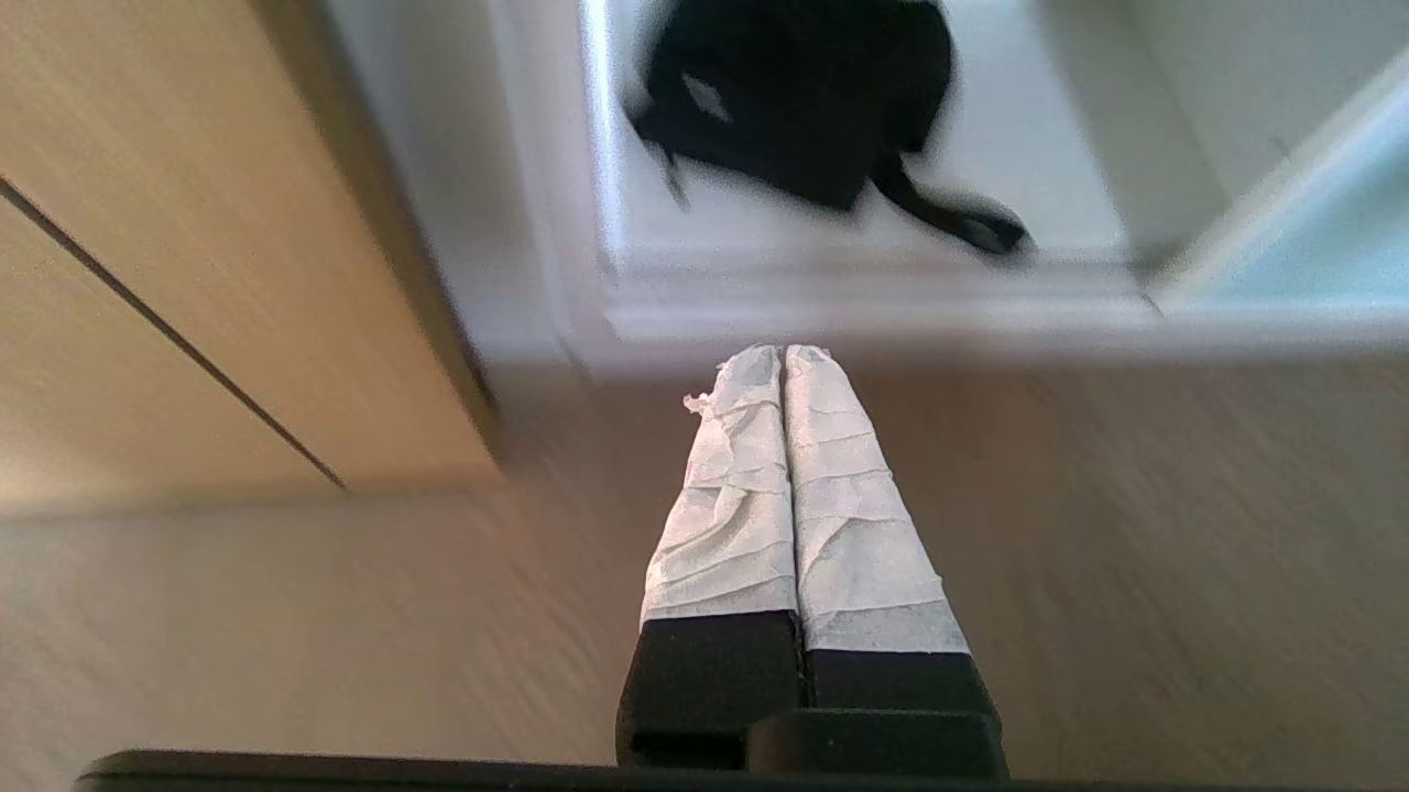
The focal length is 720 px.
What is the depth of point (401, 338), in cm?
49.7
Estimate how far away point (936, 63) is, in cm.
89.8
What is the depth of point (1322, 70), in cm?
76.2
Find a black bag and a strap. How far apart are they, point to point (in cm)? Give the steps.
Black bag: at (795, 84), depth ≈ 85.9 cm
Strap: at (981, 227), depth ≈ 83.1 cm
Offset across the image ≈ 27.8 cm
Depth offset = 85.9 - 83.1 = 2.8 cm
Straight-line distance = √(offset across the image² + depth offset²) = √(27.8² + 2.8²) = 27.9 cm
